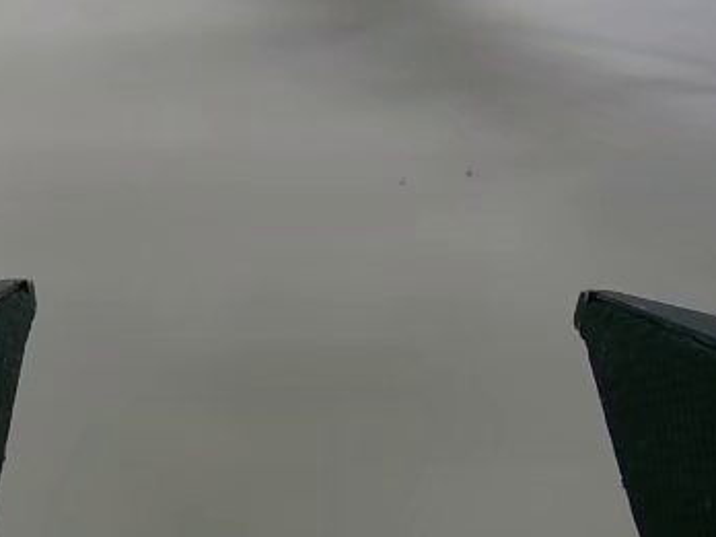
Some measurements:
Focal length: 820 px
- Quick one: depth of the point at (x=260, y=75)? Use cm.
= 32.6
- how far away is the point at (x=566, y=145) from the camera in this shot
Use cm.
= 31.1
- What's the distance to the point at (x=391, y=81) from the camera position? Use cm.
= 33.5
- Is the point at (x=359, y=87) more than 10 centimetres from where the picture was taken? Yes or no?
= yes
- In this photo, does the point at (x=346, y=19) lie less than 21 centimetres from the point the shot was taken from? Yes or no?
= no
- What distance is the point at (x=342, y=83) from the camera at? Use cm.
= 32.9
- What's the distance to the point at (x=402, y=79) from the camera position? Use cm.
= 33.6
